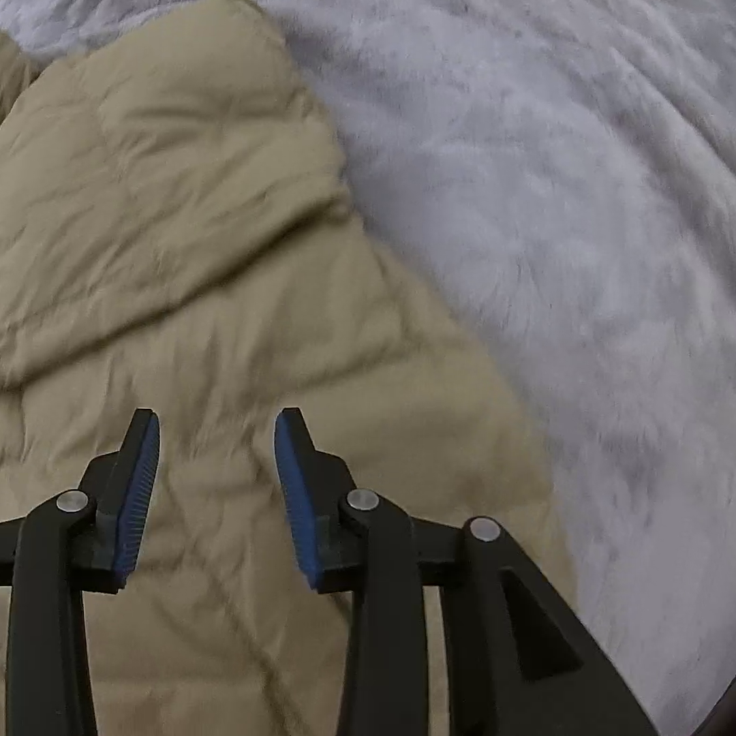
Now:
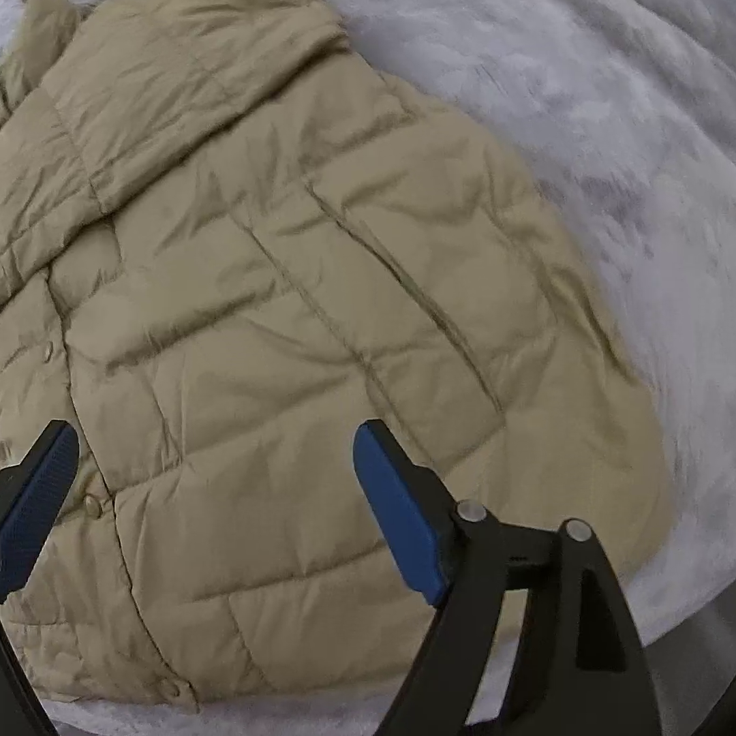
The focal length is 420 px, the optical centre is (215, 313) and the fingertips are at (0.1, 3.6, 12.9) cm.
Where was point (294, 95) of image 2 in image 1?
[253, 289]
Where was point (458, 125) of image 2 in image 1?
[473, 383]
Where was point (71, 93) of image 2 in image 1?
out of view
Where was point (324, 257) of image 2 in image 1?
[248, 538]
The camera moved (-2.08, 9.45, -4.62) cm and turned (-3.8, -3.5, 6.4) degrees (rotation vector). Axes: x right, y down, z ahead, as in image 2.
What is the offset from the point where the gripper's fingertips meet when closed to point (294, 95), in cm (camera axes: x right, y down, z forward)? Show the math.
Match in image 1: (253, 289)
Lens distortion: too large to triangulate
Estimated depth ~ 19.9 cm
Right of the camera ~ 4.2 cm
Down from the camera ~ -11.6 cm
Offset = (right, down, depth) - fingertips = (4.2, -11.6, 19.9) - (0.1, 3.6, 12.9) = (4.1, -15.2, 7.0) cm
Would closing now pinch that exact spot? no
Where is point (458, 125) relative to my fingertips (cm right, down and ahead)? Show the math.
Match in image 1: (473, 383)
Lens distortion: too large to triangulate
Estimated depth ~ 16.4 cm
Right of the camera ~ 11.8 cm
Down from the camera ~ -9.2 cm
Offset = (right, down, depth) - fingertips = (11.8, -9.2, 16.4) - (0.1, 3.6, 12.9) = (11.7, -12.8, 3.5) cm
Would closing now pinch that exact spot? no
